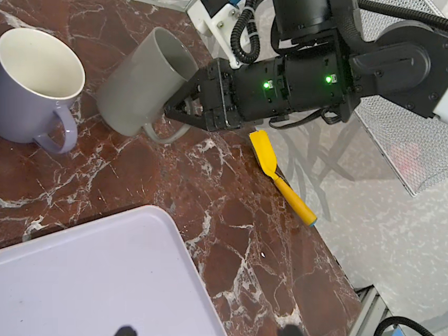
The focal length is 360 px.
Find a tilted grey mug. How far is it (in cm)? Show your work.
Position in the image: (137, 86)
Endpoints: (119, 133), (193, 57)
Size in the image = √((193 − 119)² + (133 − 57)²) = 106 px
Physical size ≈ 13.3 cm
Distance = focal length × physical size / size in the image = 360 × 13.3 / 106 = 45.2 cm
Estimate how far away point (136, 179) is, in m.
0.48
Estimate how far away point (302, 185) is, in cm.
80.2
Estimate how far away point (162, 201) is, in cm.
48.8
